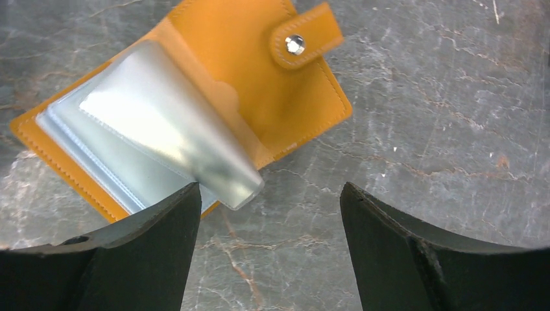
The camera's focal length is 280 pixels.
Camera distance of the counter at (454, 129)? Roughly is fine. It's about 10 inches away.
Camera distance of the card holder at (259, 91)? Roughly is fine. It's about 6 inches away.
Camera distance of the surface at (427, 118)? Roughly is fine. It's about 9 inches away.
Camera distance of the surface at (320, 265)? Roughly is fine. It's about 9 inches away.
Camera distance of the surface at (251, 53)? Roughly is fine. It's about 6 inches away.
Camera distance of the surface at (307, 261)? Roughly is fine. It's about 9 inches away.
